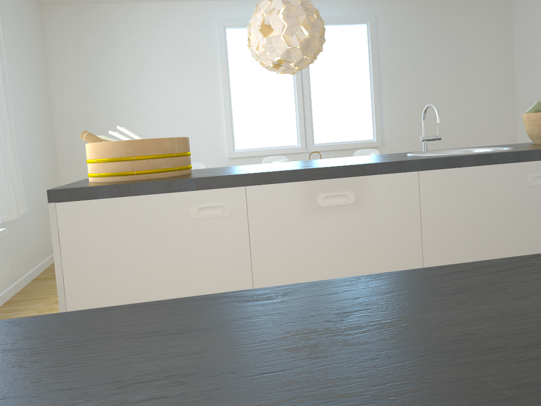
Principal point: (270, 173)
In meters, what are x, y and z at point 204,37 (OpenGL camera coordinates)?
(-0.76, 1.56, -5.36)

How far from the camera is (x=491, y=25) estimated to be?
234 inches

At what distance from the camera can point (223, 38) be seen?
5.35 metres

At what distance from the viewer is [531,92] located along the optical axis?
578 cm

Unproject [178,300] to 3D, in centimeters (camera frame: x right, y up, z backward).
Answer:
(-6, -8, -29)

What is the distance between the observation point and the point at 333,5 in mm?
5592

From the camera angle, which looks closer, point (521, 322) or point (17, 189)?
point (521, 322)

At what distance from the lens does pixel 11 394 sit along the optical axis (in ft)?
0.62

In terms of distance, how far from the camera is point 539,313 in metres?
0.23

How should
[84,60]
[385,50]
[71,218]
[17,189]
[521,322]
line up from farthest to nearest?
[385,50] → [84,60] → [17,189] → [71,218] → [521,322]

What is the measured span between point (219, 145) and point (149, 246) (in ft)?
13.2

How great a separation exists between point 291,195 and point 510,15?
576 cm

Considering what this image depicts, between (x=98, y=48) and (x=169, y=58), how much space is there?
78cm

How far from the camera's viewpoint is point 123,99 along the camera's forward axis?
525 cm

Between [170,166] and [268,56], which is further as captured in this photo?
[268,56]

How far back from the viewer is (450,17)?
585 centimetres

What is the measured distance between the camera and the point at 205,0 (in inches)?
210

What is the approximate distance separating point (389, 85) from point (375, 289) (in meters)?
5.77

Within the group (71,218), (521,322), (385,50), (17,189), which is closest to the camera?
(521,322)

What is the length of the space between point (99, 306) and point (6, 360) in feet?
4.39

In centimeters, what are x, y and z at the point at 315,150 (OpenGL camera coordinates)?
(53, 28, -560)

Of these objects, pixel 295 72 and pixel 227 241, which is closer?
pixel 227 241

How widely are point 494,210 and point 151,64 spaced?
442cm
